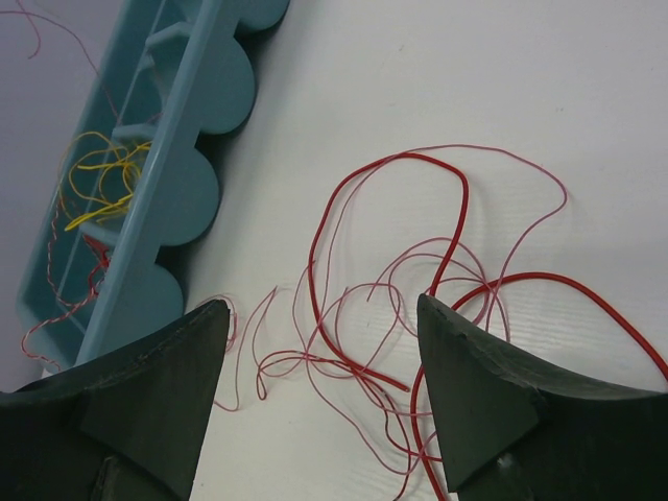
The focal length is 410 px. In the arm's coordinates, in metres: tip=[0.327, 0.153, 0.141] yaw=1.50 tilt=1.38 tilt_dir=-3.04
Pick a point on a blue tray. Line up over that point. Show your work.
Blue tray: pixel (182, 82)
Going straight down, the gripper lands at: (461, 352)
Gap right in the picture ~ -0.171 m
Gap up in the picture ~ 0.238 m
Picture right, in the arm's axes = (cos(yaw), sin(yaw)) = (cos(1.50), sin(1.50)) = (0.071, 0.997)
Picture up, in the arm's axes = (-sin(yaw), cos(yaw)) = (-0.997, 0.071)
Move = gap right * picture right + gap up * picture up = -0.171 * (0.071, 0.997) + 0.238 * (-0.997, 0.071) = (-0.249, -0.154) m
Goal = tip + move = (0.327, 0.153) + (-0.249, -0.154) = (0.078, -0.001) m
Length of the move = sqrt((-0.249)**2 + (-0.154)**2) = 0.293 m
Lined up already (within 0.02 m)? 0.293 >= 0.02, so no
